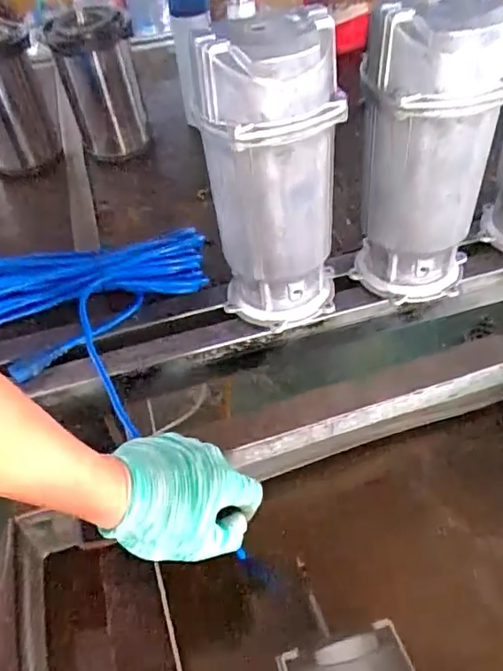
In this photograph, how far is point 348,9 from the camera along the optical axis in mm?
1178

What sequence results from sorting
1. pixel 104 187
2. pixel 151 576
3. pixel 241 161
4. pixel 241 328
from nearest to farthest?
pixel 241 161 → pixel 151 576 → pixel 241 328 → pixel 104 187

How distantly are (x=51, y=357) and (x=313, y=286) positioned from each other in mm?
316

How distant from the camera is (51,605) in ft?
1.884

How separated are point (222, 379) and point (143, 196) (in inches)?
20.06

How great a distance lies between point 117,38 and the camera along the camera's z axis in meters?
0.869

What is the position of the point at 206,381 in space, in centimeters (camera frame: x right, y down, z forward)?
(-5.5, 5.6, 67.9)

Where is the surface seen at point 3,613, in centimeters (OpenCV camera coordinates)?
(-20.5, 23.1, 45.2)

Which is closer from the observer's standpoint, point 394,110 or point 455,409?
point 394,110

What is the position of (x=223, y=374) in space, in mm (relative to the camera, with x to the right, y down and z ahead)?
(-34, 47, 673)

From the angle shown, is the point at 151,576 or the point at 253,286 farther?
the point at 253,286

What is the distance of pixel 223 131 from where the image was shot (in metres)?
0.492

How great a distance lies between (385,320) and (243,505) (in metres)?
0.335

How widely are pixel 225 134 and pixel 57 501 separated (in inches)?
13.04

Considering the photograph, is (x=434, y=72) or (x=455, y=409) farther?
(x=455, y=409)

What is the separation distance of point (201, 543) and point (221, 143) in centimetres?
34.4

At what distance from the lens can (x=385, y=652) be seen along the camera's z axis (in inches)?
18.98

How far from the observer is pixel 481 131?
20.44 inches

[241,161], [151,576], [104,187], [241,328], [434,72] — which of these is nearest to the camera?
[434,72]

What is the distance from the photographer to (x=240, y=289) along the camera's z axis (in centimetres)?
66.1

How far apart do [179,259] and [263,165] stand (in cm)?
22.2

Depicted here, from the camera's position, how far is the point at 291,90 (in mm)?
463

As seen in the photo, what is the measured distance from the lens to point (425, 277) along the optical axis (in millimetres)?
646
